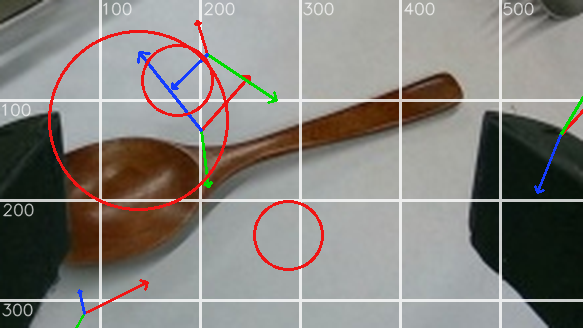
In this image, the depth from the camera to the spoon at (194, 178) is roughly 0.200 m.
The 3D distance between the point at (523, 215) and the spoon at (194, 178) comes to 0.128 m.
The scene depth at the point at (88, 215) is 0.184 m.
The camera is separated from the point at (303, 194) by 0.220 m.
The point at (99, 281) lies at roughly 0.189 m from the camera.
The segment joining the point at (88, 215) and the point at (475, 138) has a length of 0.158 m.
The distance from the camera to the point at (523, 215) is 0.093 m.
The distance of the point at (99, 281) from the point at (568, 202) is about 0.150 m.
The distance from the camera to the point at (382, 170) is 0.232 m.
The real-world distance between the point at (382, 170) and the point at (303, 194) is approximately 0.035 m.
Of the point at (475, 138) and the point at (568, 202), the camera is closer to the point at (568, 202).
